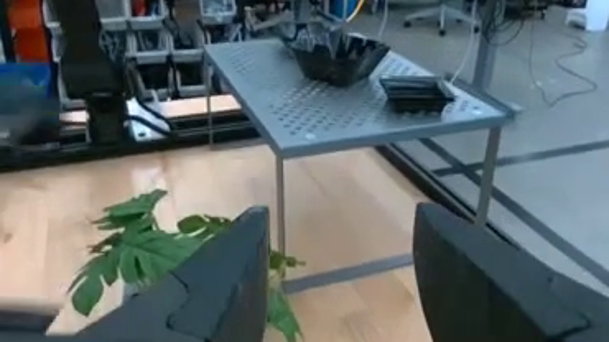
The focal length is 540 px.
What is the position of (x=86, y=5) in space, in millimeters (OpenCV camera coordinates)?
(-253, -192, 594)

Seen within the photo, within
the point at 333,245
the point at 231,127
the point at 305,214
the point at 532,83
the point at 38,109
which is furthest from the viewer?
the point at 532,83

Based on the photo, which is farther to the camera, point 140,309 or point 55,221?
point 55,221

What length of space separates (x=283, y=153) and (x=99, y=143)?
0.387m

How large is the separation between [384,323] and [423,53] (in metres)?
3.491

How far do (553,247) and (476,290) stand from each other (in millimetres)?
2112

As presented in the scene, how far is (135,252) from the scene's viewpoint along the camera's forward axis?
35.2 centimetres

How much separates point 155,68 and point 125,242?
2.062 m

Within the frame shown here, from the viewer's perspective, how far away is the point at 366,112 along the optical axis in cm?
50.8

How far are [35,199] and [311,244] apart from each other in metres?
0.340

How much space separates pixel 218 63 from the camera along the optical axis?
24.71 inches

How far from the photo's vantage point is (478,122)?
0.506 metres

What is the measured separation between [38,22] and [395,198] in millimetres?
2306

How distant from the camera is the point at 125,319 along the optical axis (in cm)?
6.1

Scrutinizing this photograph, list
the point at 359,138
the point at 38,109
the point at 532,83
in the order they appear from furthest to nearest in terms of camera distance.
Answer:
the point at 532,83 → the point at 359,138 → the point at 38,109

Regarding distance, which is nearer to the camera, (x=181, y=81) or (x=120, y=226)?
(x=120, y=226)

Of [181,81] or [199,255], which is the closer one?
[199,255]

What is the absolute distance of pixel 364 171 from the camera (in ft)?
2.362

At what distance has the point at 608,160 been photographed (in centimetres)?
260.1

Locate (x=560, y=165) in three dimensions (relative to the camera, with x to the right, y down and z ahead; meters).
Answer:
(1.198, -0.030, 2.533)

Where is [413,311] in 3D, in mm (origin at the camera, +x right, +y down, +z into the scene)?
(99, 127, 498)

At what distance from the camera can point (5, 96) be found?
22.4 cm

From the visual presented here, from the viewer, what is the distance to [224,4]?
2.256 meters
